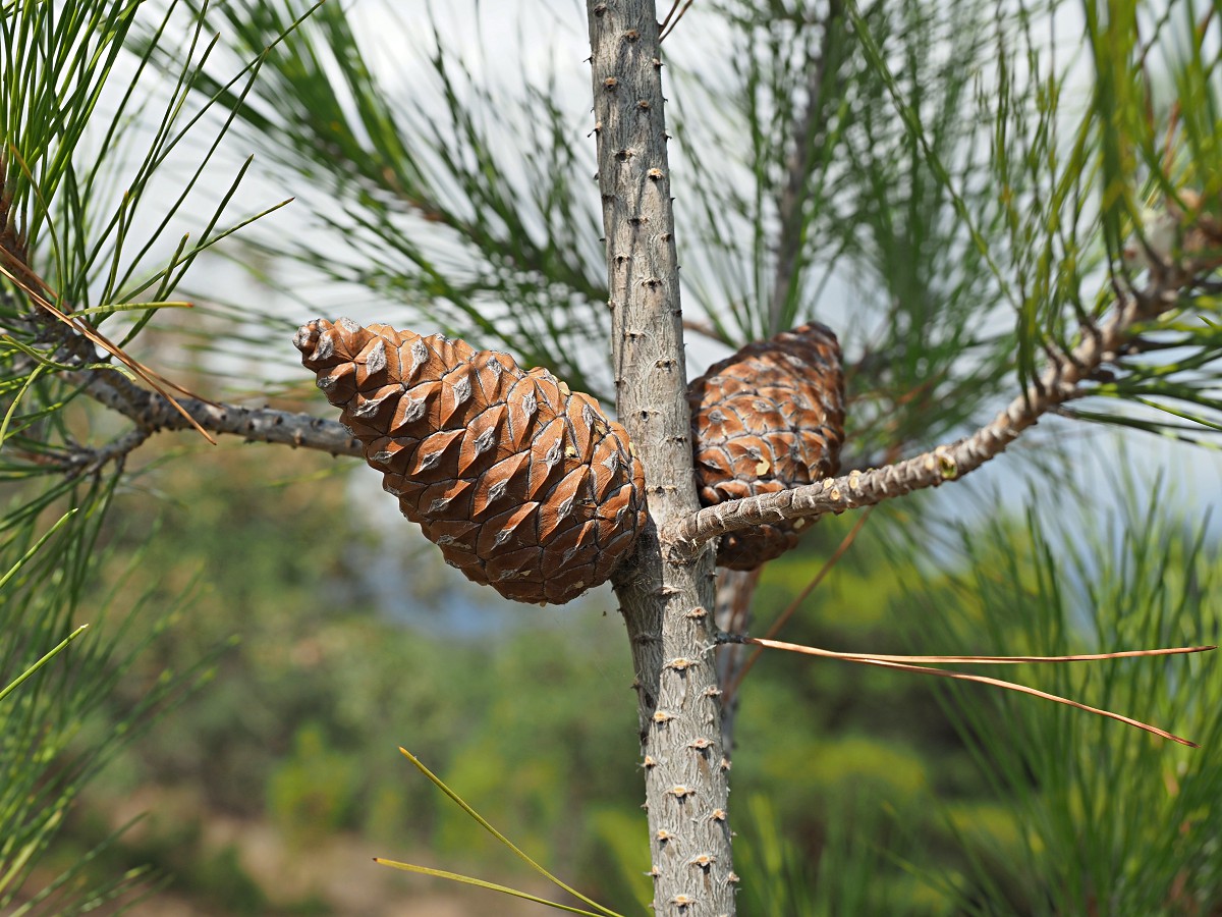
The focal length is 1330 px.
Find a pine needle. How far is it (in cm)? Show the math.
Pixel: (986, 659)
Edge pixels: (733, 641), (1214, 648)
Apparent span = sqrt((1214 - 733)**2 + (648 - 641)**2) = 481 px
True span ~ 14.1 cm
Depth = focal length * true span / apparent span = 1330 * 14.1 / 481 = 39.0 cm
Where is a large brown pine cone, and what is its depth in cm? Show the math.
Pixel: (487, 456)
Edge pixels: (308, 324), (621, 556)
Apparent span = sqrt((621 - 308)**2 + (556 - 324)**2) = 390 px
True span ~ 11.4 cm
Depth = focal length * true span / apparent span = 1330 * 11.4 / 390 = 38.9 cm
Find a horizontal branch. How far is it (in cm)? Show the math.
Pixel: (942, 456)
Edge pixels: (674, 555), (1184, 280)
Apparent span = sqrt((1184 - 674)**2 + (555 - 280)**2) = 579 px
True span ~ 15.2 cm
Depth = focal length * true span / apparent span = 1330 * 15.2 / 579 = 34.9 cm
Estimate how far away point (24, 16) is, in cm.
36.6
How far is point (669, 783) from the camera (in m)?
0.405
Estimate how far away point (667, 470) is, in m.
0.424
